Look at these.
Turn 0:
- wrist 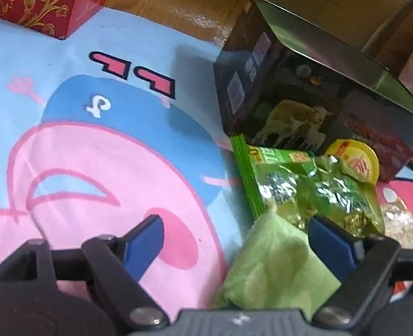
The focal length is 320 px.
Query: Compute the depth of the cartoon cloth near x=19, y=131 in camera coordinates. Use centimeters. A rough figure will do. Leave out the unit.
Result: 17
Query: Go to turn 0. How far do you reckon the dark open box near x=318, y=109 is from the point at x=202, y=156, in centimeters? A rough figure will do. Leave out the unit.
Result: 9
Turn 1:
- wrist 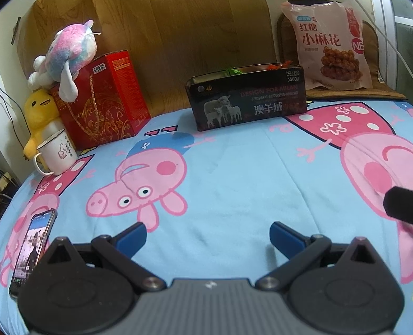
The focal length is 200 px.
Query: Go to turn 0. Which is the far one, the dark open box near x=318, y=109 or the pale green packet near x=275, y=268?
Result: dark open box
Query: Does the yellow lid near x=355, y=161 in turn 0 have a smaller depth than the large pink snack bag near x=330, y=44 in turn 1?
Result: yes
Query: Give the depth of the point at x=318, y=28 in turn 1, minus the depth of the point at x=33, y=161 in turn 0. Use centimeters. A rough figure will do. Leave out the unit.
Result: 16
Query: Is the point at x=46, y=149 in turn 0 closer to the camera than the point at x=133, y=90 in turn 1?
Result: yes
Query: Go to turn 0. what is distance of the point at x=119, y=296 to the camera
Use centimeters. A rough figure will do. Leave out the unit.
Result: 7
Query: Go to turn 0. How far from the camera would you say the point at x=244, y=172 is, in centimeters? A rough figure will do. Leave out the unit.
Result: 21
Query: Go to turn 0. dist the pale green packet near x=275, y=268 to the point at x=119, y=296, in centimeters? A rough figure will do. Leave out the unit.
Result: 9
